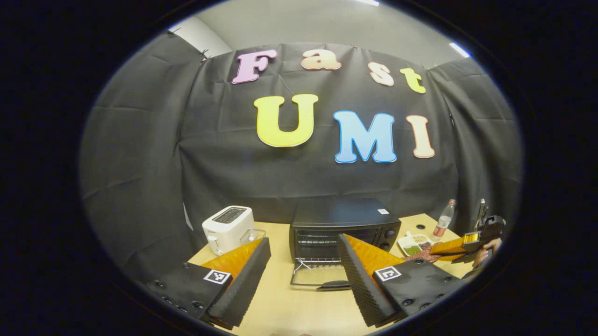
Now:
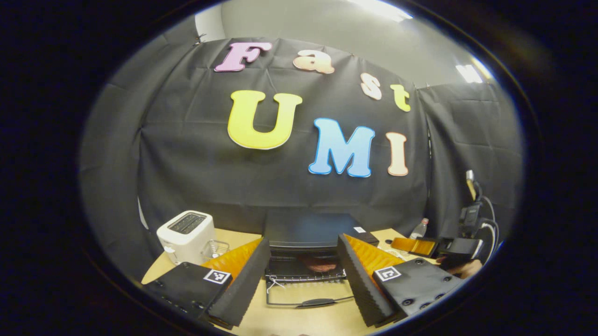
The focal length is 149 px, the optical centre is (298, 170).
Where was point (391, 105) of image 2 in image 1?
[406, 89]
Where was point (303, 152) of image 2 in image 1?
[328, 145]
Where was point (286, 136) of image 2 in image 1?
[309, 132]
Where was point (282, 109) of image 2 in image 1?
[301, 108]
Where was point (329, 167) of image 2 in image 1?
[354, 155]
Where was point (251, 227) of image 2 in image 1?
[284, 216]
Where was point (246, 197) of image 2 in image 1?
[282, 190]
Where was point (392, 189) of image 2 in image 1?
[421, 172]
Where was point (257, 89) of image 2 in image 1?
[276, 94]
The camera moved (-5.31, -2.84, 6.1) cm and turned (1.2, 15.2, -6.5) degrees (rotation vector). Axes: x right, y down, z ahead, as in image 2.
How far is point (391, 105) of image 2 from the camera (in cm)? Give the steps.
Match in image 1: (406, 89)
Lens distortion: too large to triangulate
Depth ≈ 78.6 cm
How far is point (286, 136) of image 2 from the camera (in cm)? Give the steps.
Match in image 1: (309, 132)
Lens distortion: too large to triangulate
Depth ≈ 65.5 cm
